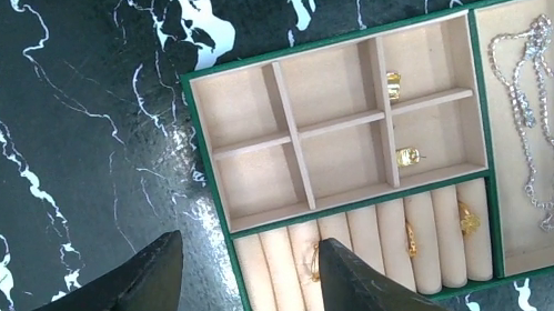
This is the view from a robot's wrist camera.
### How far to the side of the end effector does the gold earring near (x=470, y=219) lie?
right by 11.7 cm

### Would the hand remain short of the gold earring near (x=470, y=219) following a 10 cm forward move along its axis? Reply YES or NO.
NO

